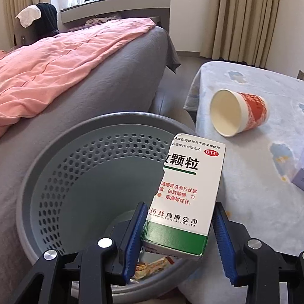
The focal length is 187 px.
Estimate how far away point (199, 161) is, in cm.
12.1
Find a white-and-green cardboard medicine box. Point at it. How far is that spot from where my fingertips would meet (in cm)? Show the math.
Where the fingertips would meet: at (179, 214), depth ≈ 13.1 cm
White-and-green cardboard medicine box: at (186, 197), depth ≈ 10.8 cm
Ahead = object depth - fingertip depth = 10.8 - 13.1 = -2.3 cm
Right of the fingertips ≈ 0.4 cm
Down from the fingertips ≈ -1.6 cm
Distance = √(ahead² + right² + down²) = √((-2.3)² + 0.4² + (-1.6)²) = 2.8 cm
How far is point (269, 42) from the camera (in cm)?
144.5
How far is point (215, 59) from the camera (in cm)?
171.9
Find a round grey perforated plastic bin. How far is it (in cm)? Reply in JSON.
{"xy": [71, 170], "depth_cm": 28.5}
